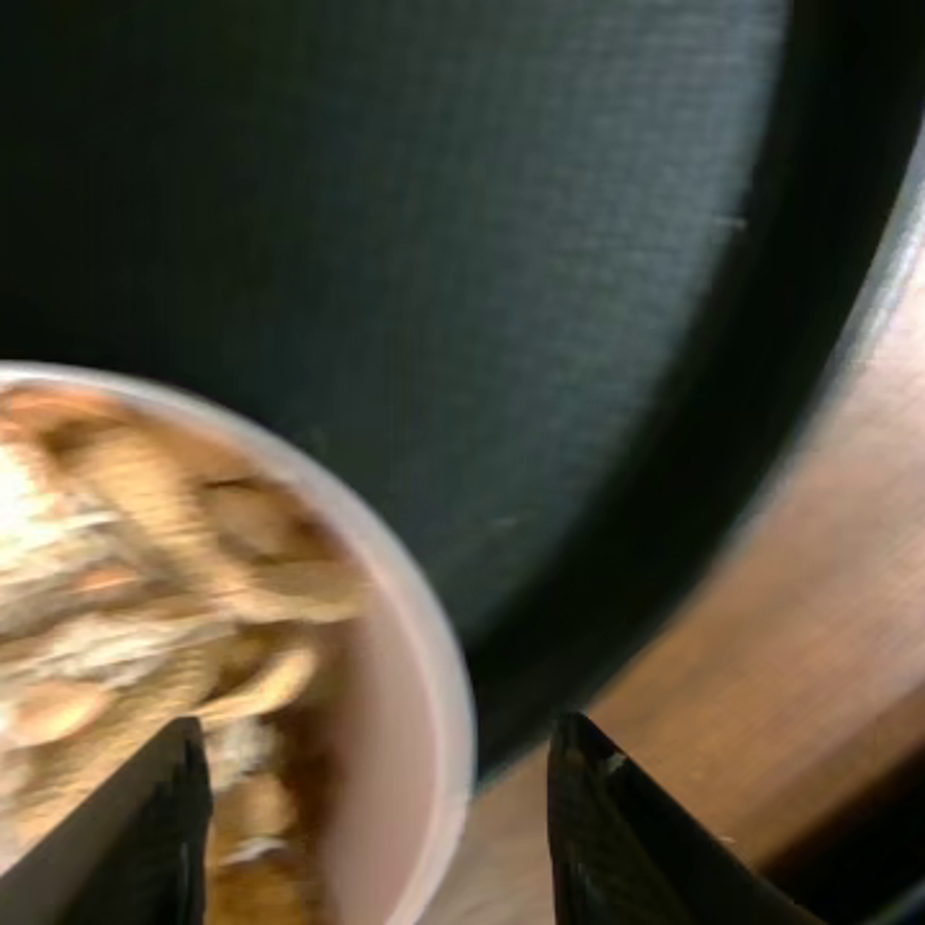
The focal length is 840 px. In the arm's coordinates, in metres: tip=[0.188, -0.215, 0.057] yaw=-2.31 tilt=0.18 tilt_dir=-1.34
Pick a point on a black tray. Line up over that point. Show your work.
Black tray: at (476, 229)
Going straight down, the gripper lands at: (355, 616)
Error right in the image ≈ 0.022 m
Error up in the image ≈ 0.056 m
Image right, in the arm's axes = (cos(yaw), sin(yaw)) = (cos(-2.31), sin(-2.31)) = (-0.674, -0.739)
Image up, in the arm's axes = (-sin(yaw), cos(yaw)) = (0.739, -0.674)
Move = error right × image right + error up × image up = 0.022 × (-0.674, -0.739) + 0.056 × (0.739, -0.674) = (0.027, -0.054) m
New position = tip + move = (0.188, -0.215) + (0.027, -0.054) = (0.215, -0.269) m
Distance to move = √(0.027² + (-0.054)²) = 0.060 m
Lined up already (within 0.02 m)? 0.060 ≥ 0.02, so no
